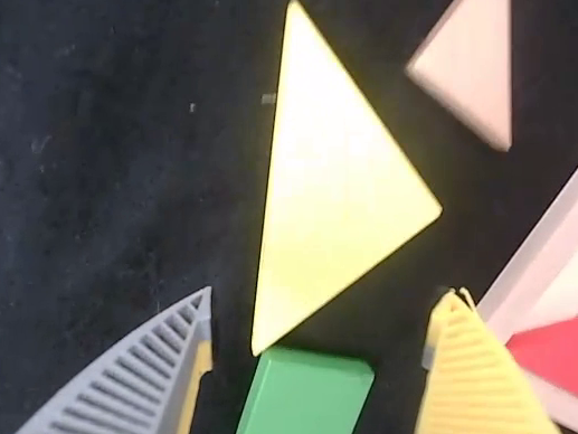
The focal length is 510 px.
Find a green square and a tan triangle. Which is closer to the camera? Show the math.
Green square: at (303, 403), depth ≈ 15.1 cm
Tan triangle: at (473, 59), depth ≈ 13.0 cm
Compare the depths: 13.0 < 15.1
Answer: tan triangle
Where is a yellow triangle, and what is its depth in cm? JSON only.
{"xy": [341, 187], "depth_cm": 13.5}
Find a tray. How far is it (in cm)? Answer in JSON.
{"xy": [558, 284], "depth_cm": 15.1}
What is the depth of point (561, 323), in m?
0.15
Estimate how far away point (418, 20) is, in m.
0.13
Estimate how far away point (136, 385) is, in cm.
9.3
